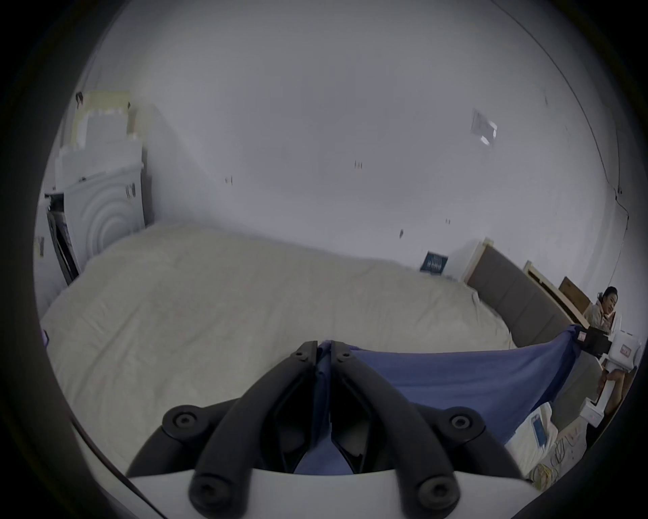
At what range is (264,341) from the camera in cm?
45.2

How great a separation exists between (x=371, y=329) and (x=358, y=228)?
582 millimetres

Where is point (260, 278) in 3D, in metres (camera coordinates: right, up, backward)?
(-0.235, -0.067, -0.673)

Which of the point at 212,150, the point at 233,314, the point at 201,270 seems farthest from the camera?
the point at 212,150

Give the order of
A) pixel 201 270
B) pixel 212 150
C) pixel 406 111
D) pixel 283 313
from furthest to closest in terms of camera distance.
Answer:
pixel 212 150
pixel 406 111
pixel 201 270
pixel 283 313

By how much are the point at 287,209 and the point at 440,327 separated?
2.938 ft

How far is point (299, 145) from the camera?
0.806 metres

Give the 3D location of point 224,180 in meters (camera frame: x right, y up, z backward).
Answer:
(-0.536, 0.426, -0.878)

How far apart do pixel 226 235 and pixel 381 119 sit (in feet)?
3.149

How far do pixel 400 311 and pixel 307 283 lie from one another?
0.374m

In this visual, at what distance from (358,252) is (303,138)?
2.195 ft

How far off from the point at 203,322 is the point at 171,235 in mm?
608

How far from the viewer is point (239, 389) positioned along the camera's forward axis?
1.061 feet

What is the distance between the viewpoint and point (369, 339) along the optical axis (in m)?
0.540

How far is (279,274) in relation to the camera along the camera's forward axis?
72.2 cm

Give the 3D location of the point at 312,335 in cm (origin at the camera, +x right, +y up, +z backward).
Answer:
(-3.4, -21.1, -50.9)

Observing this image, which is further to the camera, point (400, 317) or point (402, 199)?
point (402, 199)

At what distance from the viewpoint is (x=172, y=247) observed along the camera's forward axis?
67.3cm

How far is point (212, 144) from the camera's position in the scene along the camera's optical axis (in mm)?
779

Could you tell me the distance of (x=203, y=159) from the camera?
0.813 m

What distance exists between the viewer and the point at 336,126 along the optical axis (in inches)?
29.89

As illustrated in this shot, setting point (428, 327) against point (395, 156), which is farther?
point (395, 156)

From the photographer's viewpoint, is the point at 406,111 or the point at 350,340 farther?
the point at 406,111
